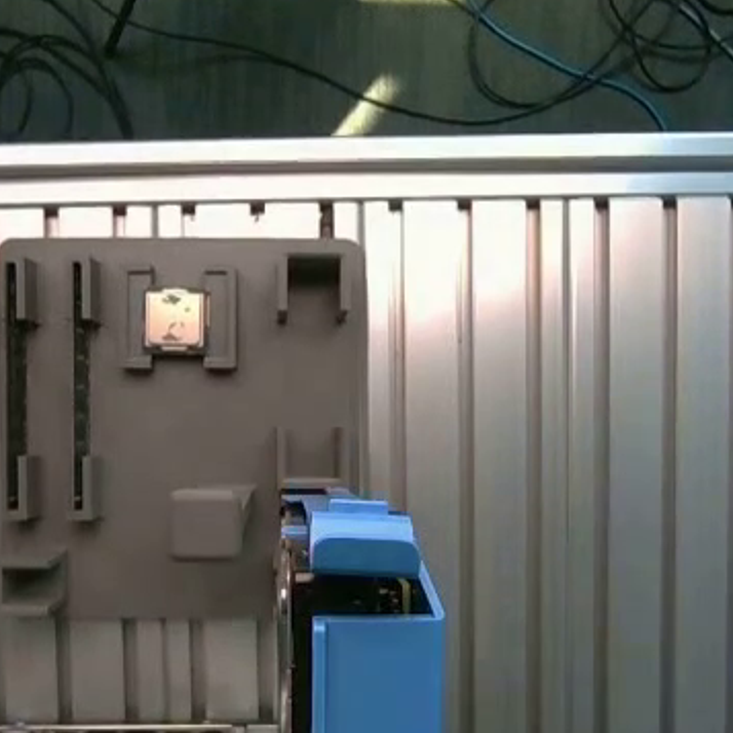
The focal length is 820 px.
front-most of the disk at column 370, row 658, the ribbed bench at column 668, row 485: The disk.
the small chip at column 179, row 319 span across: 0.034 metres.
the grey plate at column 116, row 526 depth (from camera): 0.464 metres.
